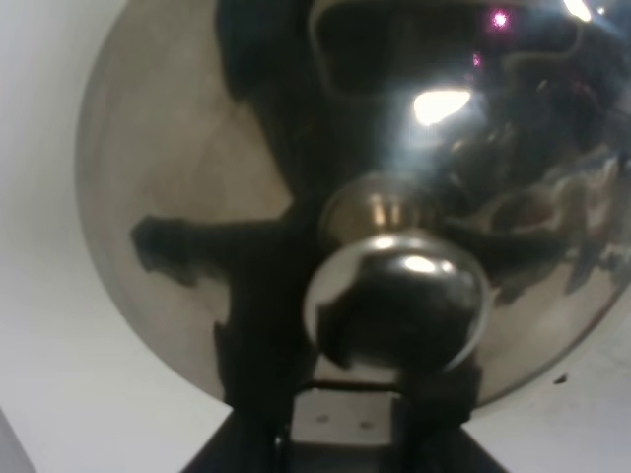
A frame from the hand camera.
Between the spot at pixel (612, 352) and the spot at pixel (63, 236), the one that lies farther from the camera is the spot at pixel (63, 236).
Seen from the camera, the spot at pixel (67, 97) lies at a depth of 24.7 centimeters.
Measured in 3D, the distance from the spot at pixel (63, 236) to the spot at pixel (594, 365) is 23.2 centimeters.
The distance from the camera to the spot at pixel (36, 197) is 27.1 centimeters.
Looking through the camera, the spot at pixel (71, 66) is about 24.1 centimeters away.
